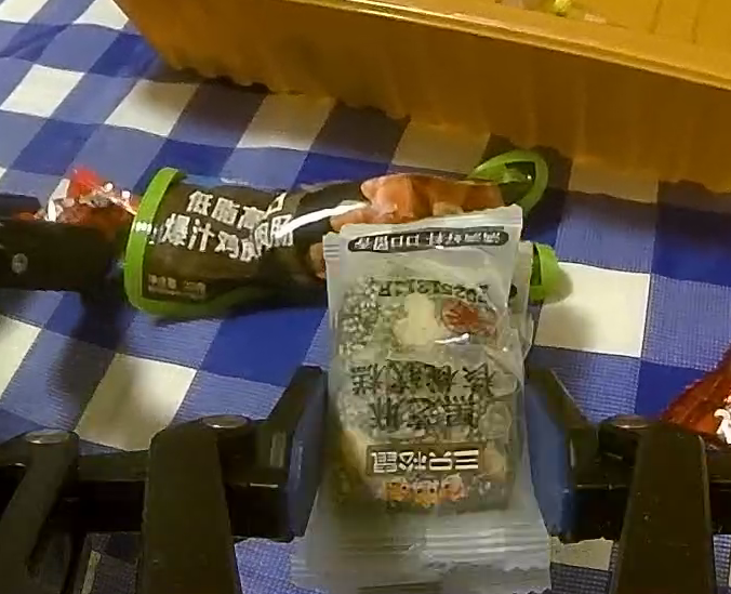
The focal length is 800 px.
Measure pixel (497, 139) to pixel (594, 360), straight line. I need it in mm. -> 86 mm
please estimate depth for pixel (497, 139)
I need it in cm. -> 24.9 cm
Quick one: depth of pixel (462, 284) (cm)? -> 15.0 cm
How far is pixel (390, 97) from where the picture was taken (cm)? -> 25.3 cm
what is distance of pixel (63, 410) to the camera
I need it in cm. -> 20.8 cm
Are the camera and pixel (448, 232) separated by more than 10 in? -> no
